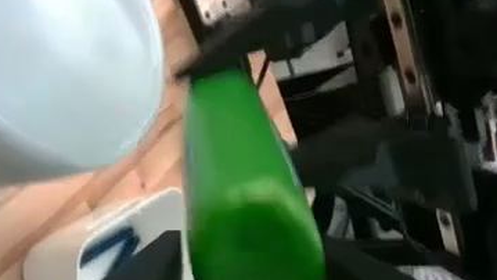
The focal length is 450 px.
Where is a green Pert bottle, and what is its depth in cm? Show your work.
Position in the image: (254, 237)
Opposite edges: (188, 223), (299, 186)
Span in the image = √((299 - 188)² + (223 - 186)²) = 117 px
Real span ≈ 2.3 cm
Distance from the camera = focal length · real span / span in the image = 450 · 2.3 / 117 = 8.8 cm
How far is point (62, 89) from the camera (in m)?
0.153
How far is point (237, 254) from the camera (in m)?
0.085
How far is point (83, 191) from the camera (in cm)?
41.9
